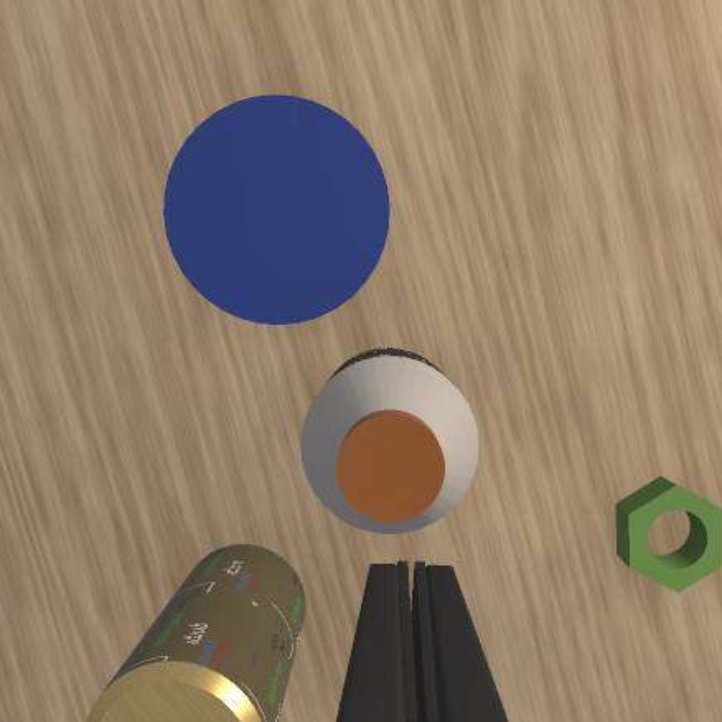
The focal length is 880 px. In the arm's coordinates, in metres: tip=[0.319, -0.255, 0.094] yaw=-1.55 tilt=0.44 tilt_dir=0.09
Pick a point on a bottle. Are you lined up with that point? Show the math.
Bottle: pixel (389, 442)
Where the gripper would land: (398, 479)
Gap right in the picture ≈ -0.002 m
Gap up in the picture ≈ 0.010 m
Picture right, in the arm's axes = (cos(yaw), sin(yaw)) = (cos(-1.55), sin(-1.55)) = (0.021, -1.000)
Picture up, in the arm's axes = (-sin(yaw), cos(yaw)) = (1.000, 0.021)
Move = gap right × picture right + gap up × picture up = -0.002 × (0.021, -1.000) + 0.010 × (1.000, 0.021) = (0.010, 0.002) m
New position = tip + move = (0.319, -0.255) + (0.010, 0.002) = (0.329, -0.253) m
Length of the move = √(0.010² + 0.002²) = 0.010 m
Lined up (within 0.02 m)? 0.010 < 0.02, so yes
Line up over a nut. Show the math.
Nut: pixel (689, 554)
Where the gripper would land: (398, 479)
Gap right in the picture ≈ 0.125 m
Gap up in the picture ≈ -0.050 m
Picture right, in the arm's axes = (cos(yaw), sin(yaw)) = (cos(-1.55), sin(-1.55)) = (0.021, -1.000)
Picture up, in the arm's axes = (-sin(yaw), cos(yaw)) = (1.000, 0.021)
Move = gap right × picture right + gap up × picture up = 0.125 × (0.021, -1.000) + (-0.050) × (1.000, 0.021) = (-0.047, -0.126) m
New position = tip + move = (0.319, -0.255) + (-0.047, -0.126) = (0.272, -0.381) m
Length of the move = √((-0.047)² + (-0.126)²) = 0.134 m
Lined up before moving (within 0.02 m)? 0.134 ≥ 0.02, so no
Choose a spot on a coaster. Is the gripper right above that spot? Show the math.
Coaster: pixel (276, 210)
Where the gripper would land: (398, 479)
Gap right in the picture ≈ -0.050 m
Gap up in the picture ≈ 0.085 m
Picture right, in the arm's axes = (cos(yaw), sin(yaw)) = (cos(-1.55), sin(-1.55)) = (0.021, -1.000)
Picture up, in the arm's axes = (-sin(yaw), cos(yaw)) = (1.000, 0.021)
Move = gap right × picture right + gap up × picture up = -0.050 × (0.021, -1.000) + 0.085 × (1.000, 0.021) = (0.084, 0.052) m
New position = tip + move = (0.319, -0.255) + (0.084, 0.052) = (0.403, -0.203) m
Length of the move = √(0.084² + 0.052²) = 0.099 m
Lined up (within 0.02 m)? 0.099 ≥ 0.02, so no
